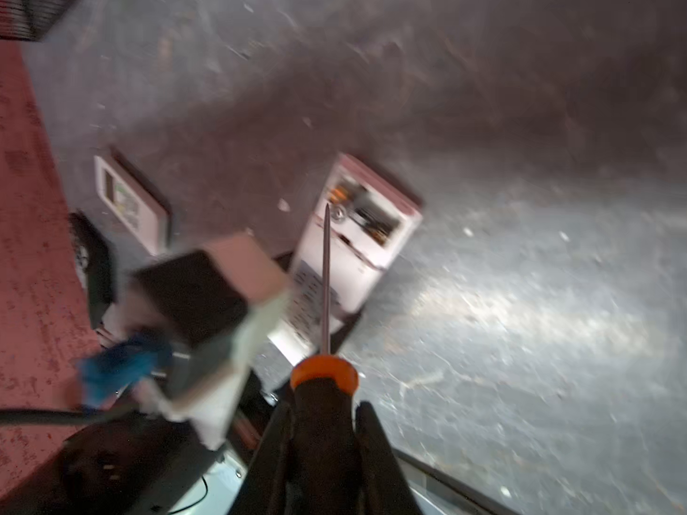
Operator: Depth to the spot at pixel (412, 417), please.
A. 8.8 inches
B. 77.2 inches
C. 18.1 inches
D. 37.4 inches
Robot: A
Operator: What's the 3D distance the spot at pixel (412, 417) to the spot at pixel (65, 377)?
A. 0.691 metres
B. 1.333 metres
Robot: A
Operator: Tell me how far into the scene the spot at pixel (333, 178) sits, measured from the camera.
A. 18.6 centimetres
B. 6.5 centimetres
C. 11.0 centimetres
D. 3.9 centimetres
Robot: A
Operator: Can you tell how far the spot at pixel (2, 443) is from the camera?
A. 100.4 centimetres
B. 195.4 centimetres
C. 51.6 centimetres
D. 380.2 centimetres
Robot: C
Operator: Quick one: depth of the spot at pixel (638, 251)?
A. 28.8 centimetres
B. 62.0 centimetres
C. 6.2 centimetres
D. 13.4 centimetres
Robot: D
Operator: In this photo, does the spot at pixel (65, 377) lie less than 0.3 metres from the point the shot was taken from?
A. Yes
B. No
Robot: B
